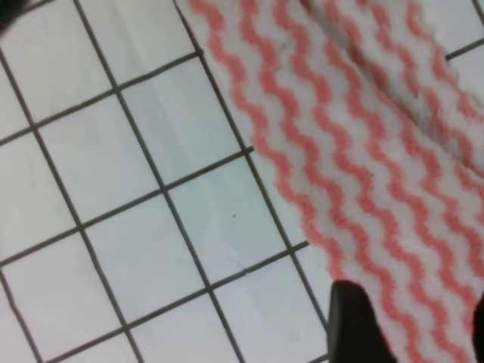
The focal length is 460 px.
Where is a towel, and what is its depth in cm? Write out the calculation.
Pixel: (363, 136)
Edge pixels: (292, 202), (477, 101)
Span in the image = √((477 - 292)² + (202 - 101)²) = 211 px
Real span ≈ 9.3 cm
Depth = focal length · real span / span in the image = 460 · 9.3 / 211 = 20.3 cm
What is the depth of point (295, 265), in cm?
20.5
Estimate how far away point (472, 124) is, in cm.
20.6
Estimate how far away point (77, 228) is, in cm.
20.1
